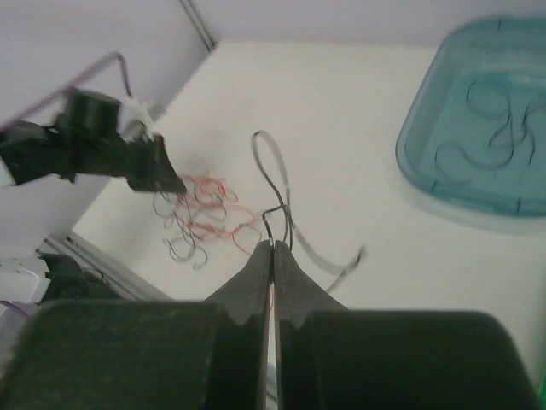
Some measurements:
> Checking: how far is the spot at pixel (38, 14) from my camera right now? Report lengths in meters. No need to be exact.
about 0.71 meters
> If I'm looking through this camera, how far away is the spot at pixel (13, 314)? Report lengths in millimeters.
about 743 millimeters
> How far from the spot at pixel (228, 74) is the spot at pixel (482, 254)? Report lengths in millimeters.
about 753 millimeters
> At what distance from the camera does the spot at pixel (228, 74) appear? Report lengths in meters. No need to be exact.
about 0.91 meters
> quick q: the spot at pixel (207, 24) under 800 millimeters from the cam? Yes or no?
no
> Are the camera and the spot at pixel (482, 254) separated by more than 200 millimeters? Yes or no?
yes
